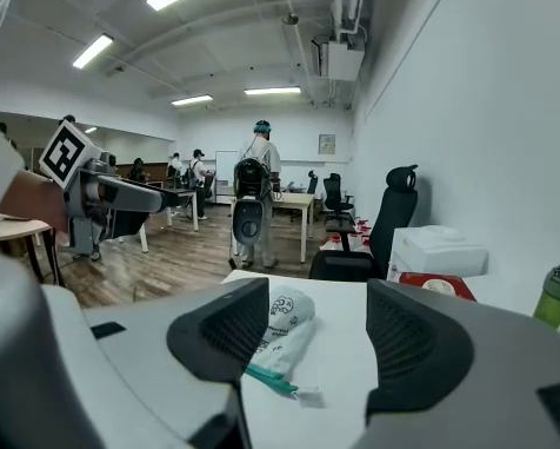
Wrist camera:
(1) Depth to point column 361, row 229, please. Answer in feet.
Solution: Point column 361, row 229 sits about 6.4 ft away.
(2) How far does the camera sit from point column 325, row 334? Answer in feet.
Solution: 1.1 ft or so.
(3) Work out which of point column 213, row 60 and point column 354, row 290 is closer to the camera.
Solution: Point column 354, row 290, it seems.
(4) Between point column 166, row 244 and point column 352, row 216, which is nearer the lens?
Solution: Point column 166, row 244 is closer to the camera.
